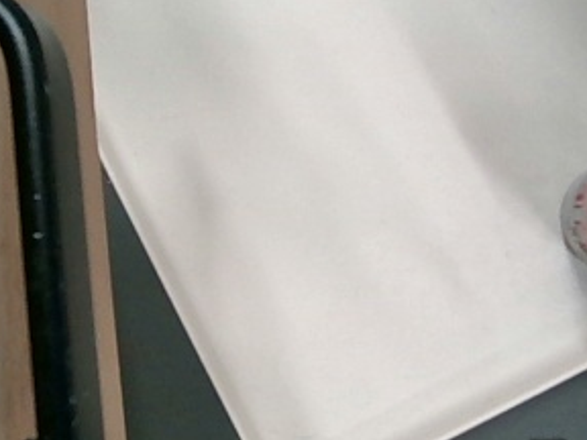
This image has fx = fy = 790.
How much farther away does the spot at pixel column 139, row 386 sit than the black handle @ column 41, row 204? Answer in cm. Round it. -> The spot at pixel column 139, row 386 sits 28 cm further back.
what is distance between the spot at pixel column 241, row 108 and the black handle @ column 41, row 204
Answer in cm. Round it. -> 27 cm
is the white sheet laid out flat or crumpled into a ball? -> It's laid out flat, with some soft ripples.
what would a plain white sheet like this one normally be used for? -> Covering or lining a surface
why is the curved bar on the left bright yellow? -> It isn't yellow, it's black.
